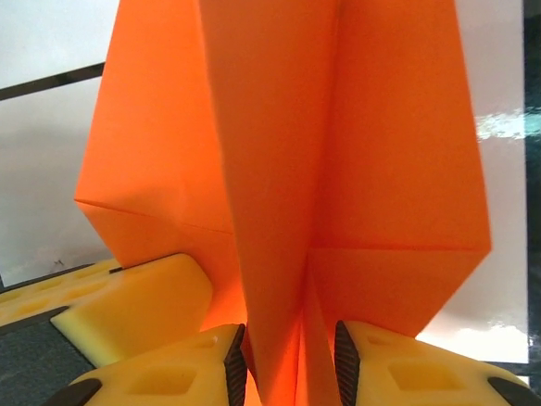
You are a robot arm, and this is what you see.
### How far from the tips of my gripper is the orange sheet at (323,229)? Measure in centimetres.
Roughly 3.0 centimetres

